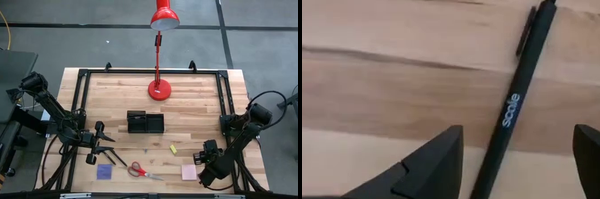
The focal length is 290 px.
**Is the black pen near (511, 118) less than 30 mm from the gripper's fingertips? Answer yes or no.**
No.

